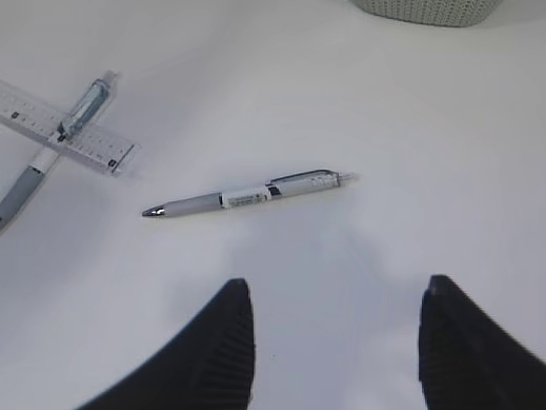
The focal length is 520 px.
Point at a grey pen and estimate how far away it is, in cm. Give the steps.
Position in the image: (311, 181)
Endpoints: (143, 215), (349, 174)
Apparent span = √((349 - 143)² + (215 - 174)²) = 210 px
True span ≈ 14.7 cm
Distance from the camera = focal length × true span / apparent span = 520 × 14.7 / 210 = 36.4 cm
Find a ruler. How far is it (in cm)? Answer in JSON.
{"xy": [97, 148], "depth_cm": 38.6}
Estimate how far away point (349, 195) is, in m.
0.369
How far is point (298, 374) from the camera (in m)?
0.321
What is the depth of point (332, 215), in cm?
36.3
